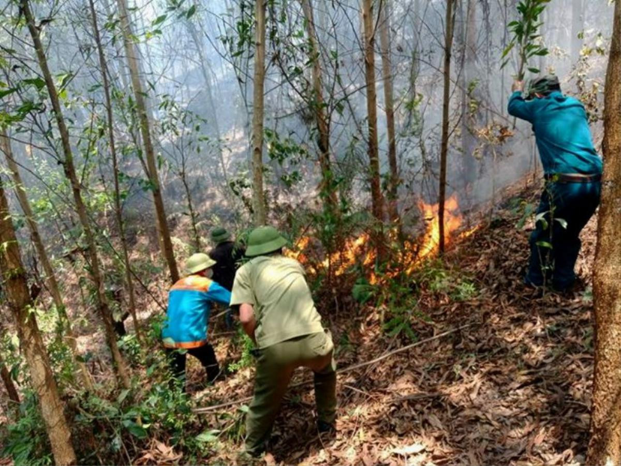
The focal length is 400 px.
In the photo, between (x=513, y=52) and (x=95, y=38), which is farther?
(x=513, y=52)

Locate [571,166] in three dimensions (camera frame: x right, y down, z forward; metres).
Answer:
(2.37, -0.61, 3.68)

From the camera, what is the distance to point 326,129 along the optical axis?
16.8 feet

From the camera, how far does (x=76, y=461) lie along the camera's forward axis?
118 inches

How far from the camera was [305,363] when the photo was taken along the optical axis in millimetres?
3242

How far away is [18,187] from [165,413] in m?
4.05

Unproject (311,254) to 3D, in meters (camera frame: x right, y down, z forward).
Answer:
(0.01, 0.29, 5.43)

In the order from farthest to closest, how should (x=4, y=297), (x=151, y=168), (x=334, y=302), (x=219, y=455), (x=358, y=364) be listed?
(x=151, y=168) → (x=334, y=302) → (x=358, y=364) → (x=219, y=455) → (x=4, y=297)

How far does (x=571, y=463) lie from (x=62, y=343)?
3801 mm

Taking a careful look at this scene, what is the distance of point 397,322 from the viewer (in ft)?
14.8

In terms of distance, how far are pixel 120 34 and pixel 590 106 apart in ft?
19.4

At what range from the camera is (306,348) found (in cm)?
320

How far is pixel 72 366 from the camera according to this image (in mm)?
3354

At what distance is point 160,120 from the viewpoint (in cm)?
791

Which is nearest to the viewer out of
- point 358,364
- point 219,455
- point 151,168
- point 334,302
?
point 219,455

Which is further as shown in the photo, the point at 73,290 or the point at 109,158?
the point at 73,290

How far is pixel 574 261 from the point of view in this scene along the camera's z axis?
4000mm

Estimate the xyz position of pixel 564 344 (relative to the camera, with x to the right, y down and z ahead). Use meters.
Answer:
(2.19, 0.96, 3.49)

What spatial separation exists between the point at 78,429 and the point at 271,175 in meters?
5.75

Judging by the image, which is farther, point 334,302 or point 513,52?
point 513,52

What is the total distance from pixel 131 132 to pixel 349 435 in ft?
16.8

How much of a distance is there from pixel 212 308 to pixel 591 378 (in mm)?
5601

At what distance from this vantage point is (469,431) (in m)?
3.01
